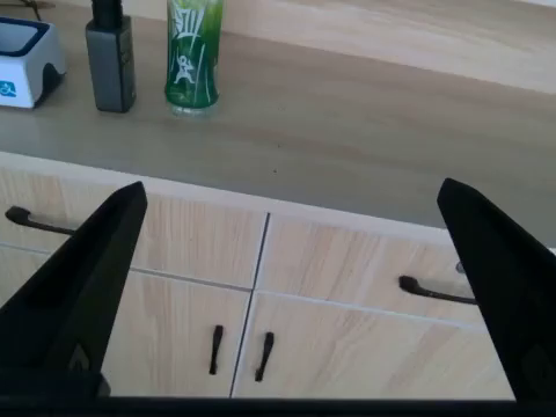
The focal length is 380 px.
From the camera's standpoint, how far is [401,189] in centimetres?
45.9

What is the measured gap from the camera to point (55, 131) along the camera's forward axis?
1.400 feet

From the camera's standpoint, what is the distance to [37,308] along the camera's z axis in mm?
73

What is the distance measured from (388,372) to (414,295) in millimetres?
218

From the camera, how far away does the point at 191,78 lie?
449mm

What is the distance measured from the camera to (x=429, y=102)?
0.656 m

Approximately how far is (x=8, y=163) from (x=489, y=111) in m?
0.716

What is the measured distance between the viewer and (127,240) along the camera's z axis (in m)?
0.108

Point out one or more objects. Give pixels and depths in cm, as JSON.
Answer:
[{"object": "small dark bottle", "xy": [111, 64], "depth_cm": 42.2}, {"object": "green label", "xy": [192, 58], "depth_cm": 43.5}]

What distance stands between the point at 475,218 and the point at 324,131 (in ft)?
1.441

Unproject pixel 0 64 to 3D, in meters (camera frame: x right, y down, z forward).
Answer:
(-0.305, -0.159, 0.408)

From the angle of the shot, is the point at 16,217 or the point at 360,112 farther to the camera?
the point at 360,112

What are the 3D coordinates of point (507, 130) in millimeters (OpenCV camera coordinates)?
(375, -128, 628)

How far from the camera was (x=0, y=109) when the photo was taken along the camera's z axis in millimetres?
438

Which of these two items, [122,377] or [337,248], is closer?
[337,248]

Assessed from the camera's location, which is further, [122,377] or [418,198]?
[122,377]

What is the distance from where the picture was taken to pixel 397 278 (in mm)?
494

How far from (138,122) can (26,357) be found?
444 mm
